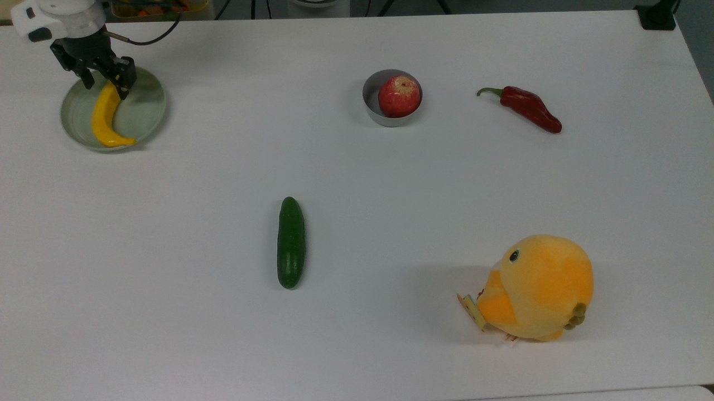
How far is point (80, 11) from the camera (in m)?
0.747
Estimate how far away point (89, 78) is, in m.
0.939
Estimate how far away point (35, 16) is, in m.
0.747
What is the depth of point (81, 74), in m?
0.919
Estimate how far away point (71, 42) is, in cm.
79.6
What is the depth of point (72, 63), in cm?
90.6
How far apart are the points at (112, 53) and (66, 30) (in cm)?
10.2
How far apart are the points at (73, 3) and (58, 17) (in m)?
0.035
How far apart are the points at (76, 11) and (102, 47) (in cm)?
8.8
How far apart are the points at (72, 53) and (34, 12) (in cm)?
8.5
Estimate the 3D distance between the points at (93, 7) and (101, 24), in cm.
3.8
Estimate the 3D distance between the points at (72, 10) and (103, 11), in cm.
6.0
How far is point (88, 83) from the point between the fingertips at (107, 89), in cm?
3.4
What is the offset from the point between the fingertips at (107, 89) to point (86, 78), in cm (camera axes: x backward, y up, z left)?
2.3, 1.6, 2.8
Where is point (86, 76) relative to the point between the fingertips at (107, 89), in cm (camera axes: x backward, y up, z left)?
2.5, 2.0, 2.7
